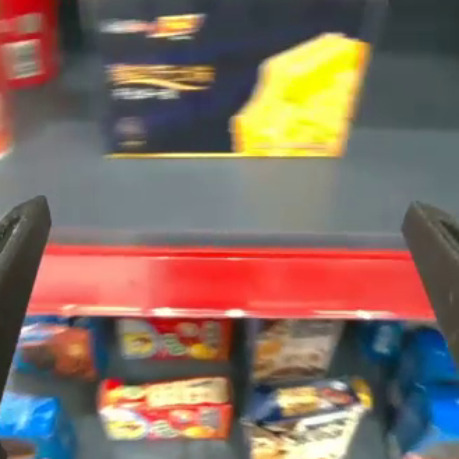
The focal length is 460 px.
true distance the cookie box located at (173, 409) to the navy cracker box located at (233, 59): 0.401 m
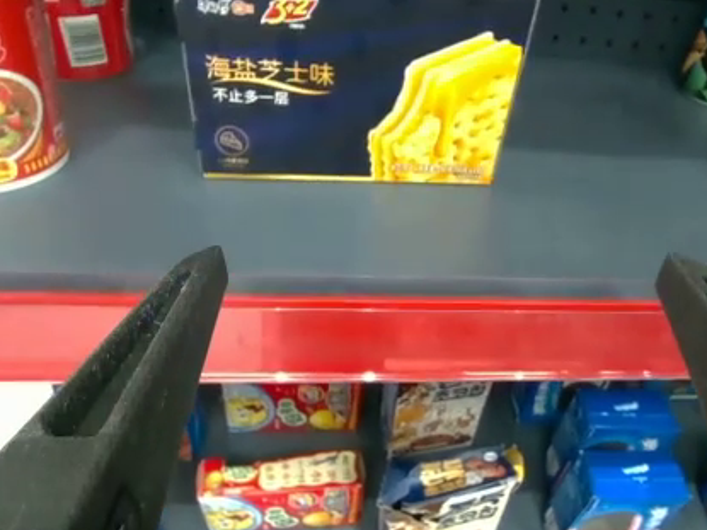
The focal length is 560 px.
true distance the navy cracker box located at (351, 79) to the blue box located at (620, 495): 0.423 m
